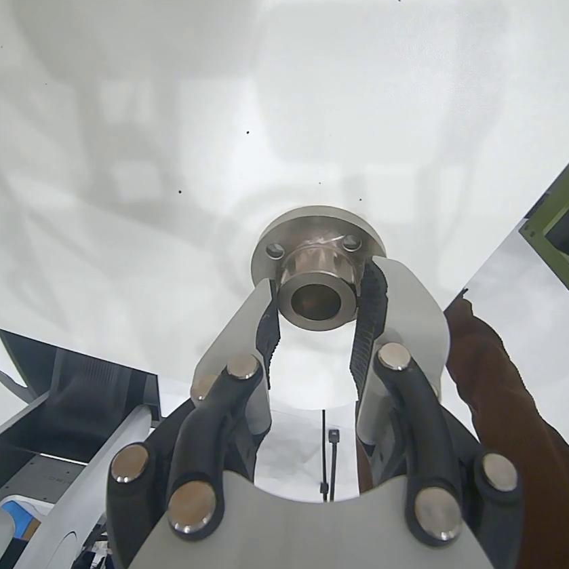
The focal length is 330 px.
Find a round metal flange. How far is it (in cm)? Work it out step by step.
Position in the image: (315, 253)
Endpoints: (287, 319), (340, 209)
Span in the image = sqrt((340 - 287)**2 + (319 - 209)**2) = 122 px
True span ~ 4.6 cm
Distance = focal length * true span / span in the image = 330 * 4.6 / 122 = 12.4 cm
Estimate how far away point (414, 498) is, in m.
0.057
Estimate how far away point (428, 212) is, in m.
0.120
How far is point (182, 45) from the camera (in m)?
0.093
